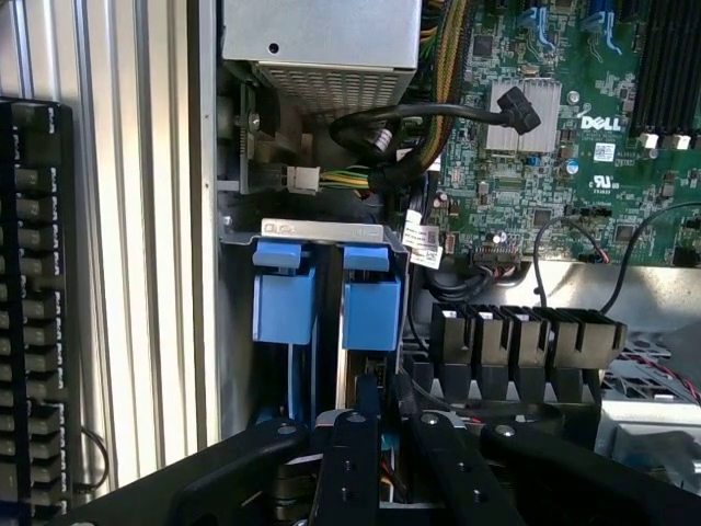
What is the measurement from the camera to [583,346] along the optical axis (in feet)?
0.76

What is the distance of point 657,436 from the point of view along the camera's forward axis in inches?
8.00

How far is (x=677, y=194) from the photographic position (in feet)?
0.96

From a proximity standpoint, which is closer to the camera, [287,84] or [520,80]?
[287,84]

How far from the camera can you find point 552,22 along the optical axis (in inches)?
10.70

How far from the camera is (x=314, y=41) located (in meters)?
0.14

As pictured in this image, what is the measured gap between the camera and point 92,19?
0.29 meters

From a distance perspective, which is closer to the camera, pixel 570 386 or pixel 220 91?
pixel 220 91

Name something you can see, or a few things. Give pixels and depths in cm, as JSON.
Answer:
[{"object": "disk", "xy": [370, 311], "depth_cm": 16.5}]

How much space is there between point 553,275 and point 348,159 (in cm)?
17.2

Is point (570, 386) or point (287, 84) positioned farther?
point (570, 386)

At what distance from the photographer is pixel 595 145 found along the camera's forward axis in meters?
0.29

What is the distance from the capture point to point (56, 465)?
0.32 meters

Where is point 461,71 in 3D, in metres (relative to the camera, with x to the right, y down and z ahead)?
(0.053, -0.093, 0.203)

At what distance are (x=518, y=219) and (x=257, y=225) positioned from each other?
19.4cm

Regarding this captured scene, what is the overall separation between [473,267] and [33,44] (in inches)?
13.43

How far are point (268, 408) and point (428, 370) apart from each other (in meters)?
0.09

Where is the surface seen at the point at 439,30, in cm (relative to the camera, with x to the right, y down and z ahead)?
(4.1, -11.0, 19.7)
